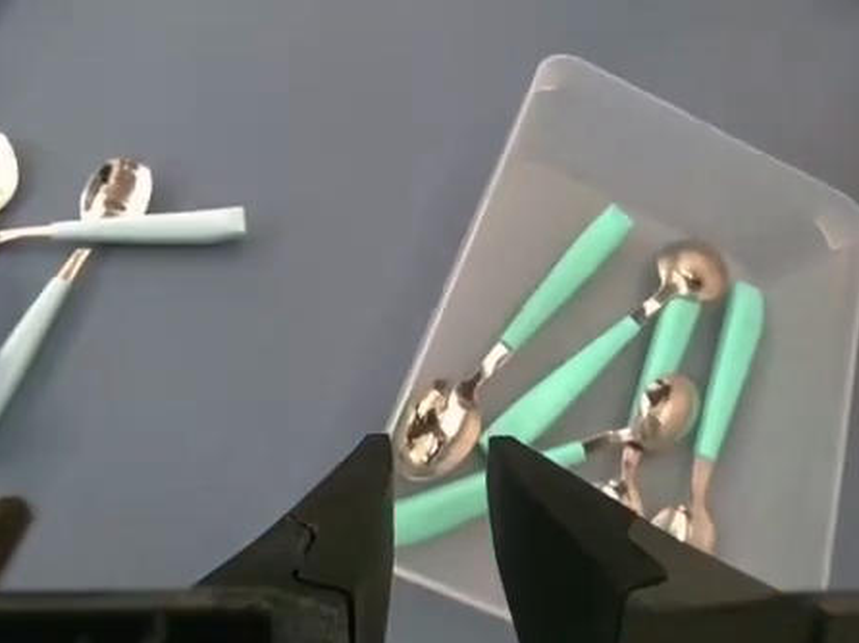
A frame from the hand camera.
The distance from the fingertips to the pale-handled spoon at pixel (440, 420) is 17.5 centimeters.
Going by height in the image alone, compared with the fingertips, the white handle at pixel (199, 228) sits higher.
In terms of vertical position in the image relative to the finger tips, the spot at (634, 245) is further up.
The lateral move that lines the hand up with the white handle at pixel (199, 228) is 10.0 centimeters to the left.
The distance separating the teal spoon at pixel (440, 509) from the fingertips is 16.9 centimeters.
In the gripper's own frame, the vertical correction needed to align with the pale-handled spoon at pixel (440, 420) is 7.1 centimeters down.
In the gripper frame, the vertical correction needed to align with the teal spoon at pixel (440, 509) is 10.1 centimeters down.
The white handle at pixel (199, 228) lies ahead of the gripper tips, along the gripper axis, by 20.1 centimeters.
